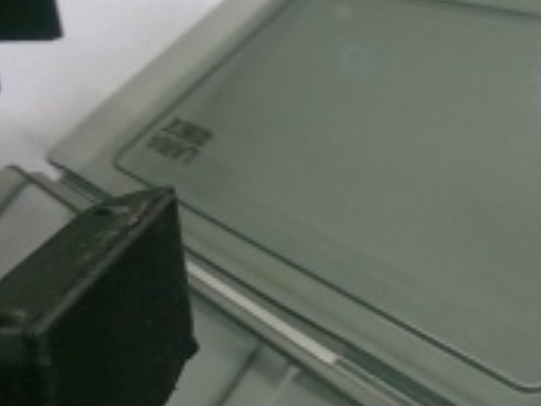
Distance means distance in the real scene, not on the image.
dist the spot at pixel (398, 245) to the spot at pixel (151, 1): 21.4 cm
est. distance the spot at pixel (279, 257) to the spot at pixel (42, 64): 21.6 cm
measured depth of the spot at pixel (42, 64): 37.1 cm
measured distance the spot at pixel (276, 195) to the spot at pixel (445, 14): 8.5 cm
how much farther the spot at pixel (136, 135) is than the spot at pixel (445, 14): 4.0 cm
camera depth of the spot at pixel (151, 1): 34.8 cm
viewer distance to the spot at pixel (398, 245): 18.6 cm
